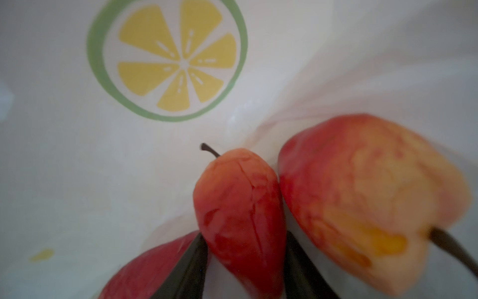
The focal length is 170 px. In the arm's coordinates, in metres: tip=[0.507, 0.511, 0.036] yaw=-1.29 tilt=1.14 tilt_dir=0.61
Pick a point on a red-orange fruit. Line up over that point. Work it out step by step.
Red-orange fruit: pixel (240, 197)
Spot straight below the gripper: (242, 241)
Error right in the image ≈ 0.015 m
Error up in the image ≈ 0.015 m
Image right, in the arm's axes = (cos(yaw), sin(yaw)) = (cos(-1.29), sin(-1.29)) = (0.277, -0.961)
Image up, in the arm's axes = (-sin(yaw), cos(yaw)) = (0.961, 0.277)
Move = error right · image right + error up · image up = 0.015 · (0.277, -0.961) + 0.015 · (0.961, 0.277) = (0.019, -0.010) m
New position = tip + move = (0.507, 0.511) + (0.019, -0.010) = (0.526, 0.501) m
Distance to move = √(0.019² + (-0.010)²) = 0.021 m
Lined up to begin with (within 0.02 m)? 0.021 ≥ 0.02, so no
